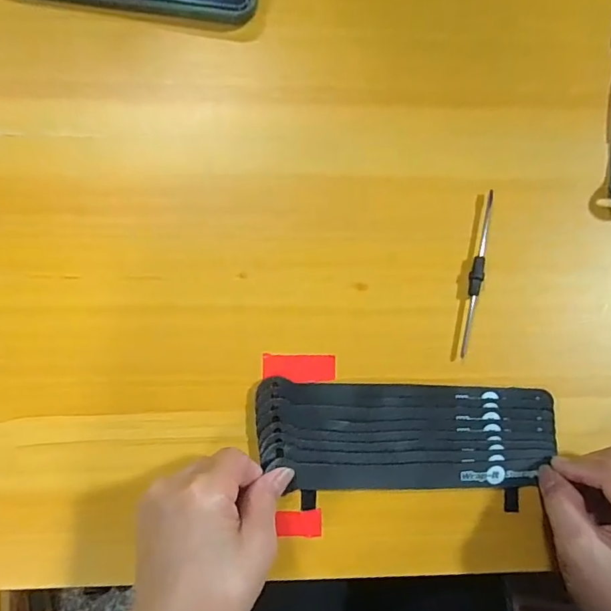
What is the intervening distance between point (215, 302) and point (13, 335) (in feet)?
0.426

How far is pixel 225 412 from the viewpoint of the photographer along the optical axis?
328 mm

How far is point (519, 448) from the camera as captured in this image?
31.5cm

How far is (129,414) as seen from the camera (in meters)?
0.322

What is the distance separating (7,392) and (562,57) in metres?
0.450

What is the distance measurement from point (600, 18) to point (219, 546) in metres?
0.434

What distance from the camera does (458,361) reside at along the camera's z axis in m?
0.334

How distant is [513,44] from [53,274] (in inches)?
14.47

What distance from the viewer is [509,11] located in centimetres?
40.1

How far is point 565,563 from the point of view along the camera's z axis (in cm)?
26.2

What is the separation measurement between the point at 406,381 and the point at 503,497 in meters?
0.104

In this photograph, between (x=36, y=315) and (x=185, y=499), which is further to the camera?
(x=36, y=315)

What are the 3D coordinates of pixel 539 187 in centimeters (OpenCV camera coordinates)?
(17.1, -8.0, 37.0)

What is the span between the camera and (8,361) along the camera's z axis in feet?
1.087

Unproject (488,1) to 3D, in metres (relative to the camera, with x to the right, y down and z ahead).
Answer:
(0.138, -0.219, 0.405)

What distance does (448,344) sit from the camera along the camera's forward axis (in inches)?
13.16

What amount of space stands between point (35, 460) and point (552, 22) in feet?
1.548

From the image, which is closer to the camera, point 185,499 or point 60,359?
point 185,499

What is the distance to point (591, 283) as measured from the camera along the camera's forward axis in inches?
14.01

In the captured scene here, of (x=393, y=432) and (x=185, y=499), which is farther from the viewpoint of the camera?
(x=393, y=432)

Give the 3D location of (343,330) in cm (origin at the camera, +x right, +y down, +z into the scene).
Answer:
(2.7, 2.1, 33.6)
